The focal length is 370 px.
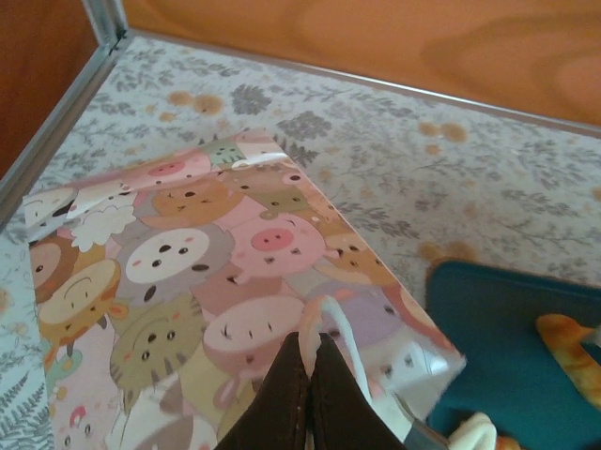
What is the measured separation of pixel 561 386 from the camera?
36.4 cm

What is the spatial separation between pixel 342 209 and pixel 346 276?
250 millimetres

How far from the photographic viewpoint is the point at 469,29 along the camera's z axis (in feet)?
1.692

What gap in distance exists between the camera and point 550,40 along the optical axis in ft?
1.675

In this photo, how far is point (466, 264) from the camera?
416 mm

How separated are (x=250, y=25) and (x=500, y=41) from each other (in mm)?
370

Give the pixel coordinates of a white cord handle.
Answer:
(346, 336)

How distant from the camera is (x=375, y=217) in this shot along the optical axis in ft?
1.463

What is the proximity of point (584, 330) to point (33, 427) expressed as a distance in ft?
1.686

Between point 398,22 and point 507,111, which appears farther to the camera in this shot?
point 507,111

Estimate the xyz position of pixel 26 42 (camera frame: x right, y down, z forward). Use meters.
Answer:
(-0.339, -0.225, 0.448)

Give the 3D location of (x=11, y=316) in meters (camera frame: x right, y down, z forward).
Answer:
(-0.272, 0.087, 0.340)

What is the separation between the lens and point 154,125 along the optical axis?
0.476m

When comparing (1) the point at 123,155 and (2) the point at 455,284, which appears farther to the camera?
(1) the point at 123,155

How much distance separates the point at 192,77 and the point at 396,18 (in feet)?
0.999

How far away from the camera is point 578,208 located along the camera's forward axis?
1.615ft

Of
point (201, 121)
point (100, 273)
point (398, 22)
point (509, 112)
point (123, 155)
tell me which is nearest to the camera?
point (100, 273)

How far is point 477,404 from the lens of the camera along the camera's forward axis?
0.347 metres
